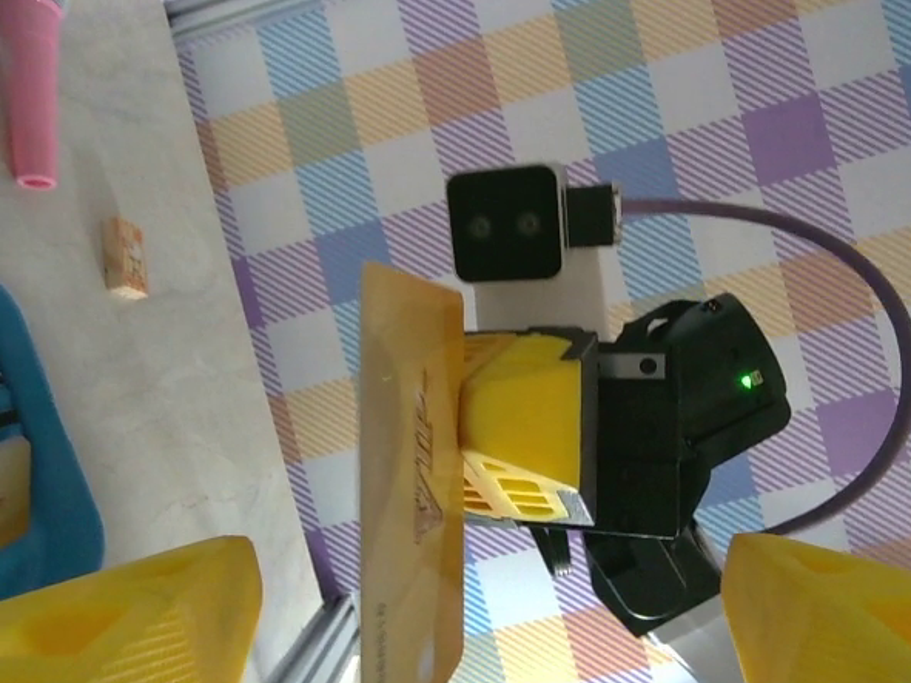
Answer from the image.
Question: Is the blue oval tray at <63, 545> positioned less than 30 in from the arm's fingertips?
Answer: Yes.

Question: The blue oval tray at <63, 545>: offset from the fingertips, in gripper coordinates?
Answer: 9.3 in to the left; 7.0 in down; 7.2 in forward.

